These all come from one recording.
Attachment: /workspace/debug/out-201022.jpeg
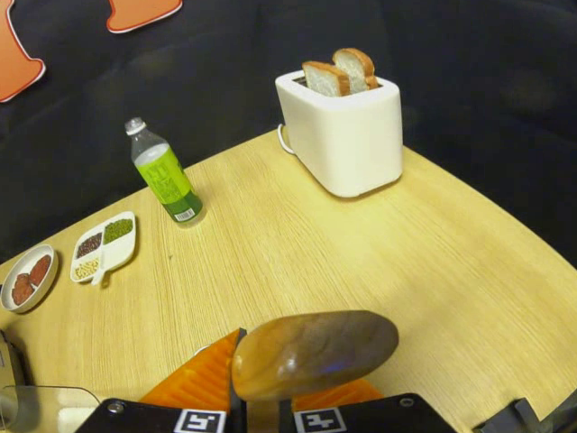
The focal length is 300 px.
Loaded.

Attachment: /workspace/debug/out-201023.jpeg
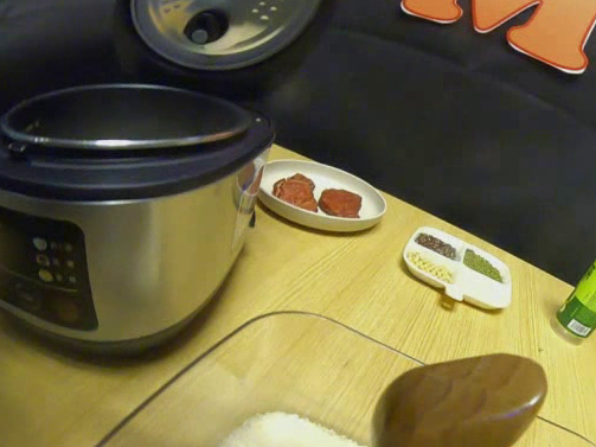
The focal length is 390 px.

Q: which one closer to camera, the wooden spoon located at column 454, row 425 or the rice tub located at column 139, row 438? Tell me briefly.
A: The wooden spoon.
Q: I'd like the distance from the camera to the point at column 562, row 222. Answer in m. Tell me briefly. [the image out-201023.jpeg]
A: It's about 0.570 m away.
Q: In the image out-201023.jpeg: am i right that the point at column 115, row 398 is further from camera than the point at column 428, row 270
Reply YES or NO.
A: NO
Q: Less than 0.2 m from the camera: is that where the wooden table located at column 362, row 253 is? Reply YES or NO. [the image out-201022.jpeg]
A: NO
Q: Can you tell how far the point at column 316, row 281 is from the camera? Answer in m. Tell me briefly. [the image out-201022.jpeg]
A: It's roughly 0.330 m from the lens.
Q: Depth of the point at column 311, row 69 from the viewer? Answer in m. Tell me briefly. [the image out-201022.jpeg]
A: I'd estimate 0.360 m.
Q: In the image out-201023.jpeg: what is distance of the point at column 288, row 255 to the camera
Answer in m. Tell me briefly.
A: It's about 0.444 m away.
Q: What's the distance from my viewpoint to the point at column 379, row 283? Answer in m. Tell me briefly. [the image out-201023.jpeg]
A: Estimated at 0.428 m.
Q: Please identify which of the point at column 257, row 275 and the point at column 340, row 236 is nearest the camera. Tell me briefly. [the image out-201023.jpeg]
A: The nearer one is the point at column 257, row 275.
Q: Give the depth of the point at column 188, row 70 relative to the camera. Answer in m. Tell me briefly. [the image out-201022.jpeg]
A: Its depth is about 0.516 m.
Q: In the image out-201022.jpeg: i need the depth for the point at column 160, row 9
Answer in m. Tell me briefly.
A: About 0.395 m.
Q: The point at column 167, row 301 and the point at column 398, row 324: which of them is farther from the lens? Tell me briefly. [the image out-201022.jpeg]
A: The point at column 167, row 301 sits farther back.
